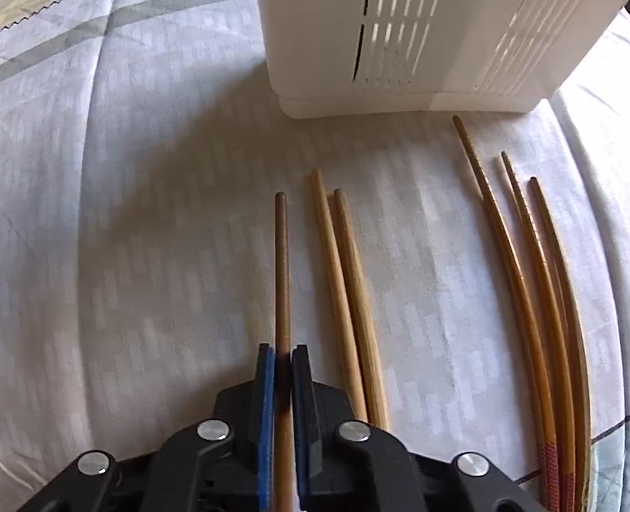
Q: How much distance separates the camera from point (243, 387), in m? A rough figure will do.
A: approximately 0.10 metres
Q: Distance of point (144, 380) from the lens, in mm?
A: approximately 127 millimetres
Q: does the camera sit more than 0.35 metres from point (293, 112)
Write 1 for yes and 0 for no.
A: 0
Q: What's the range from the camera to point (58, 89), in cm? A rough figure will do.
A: approximately 16 centimetres
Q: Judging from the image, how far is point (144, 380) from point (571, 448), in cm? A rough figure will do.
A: approximately 18 centimetres
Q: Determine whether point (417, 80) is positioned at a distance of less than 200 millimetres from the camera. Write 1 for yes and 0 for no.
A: 1
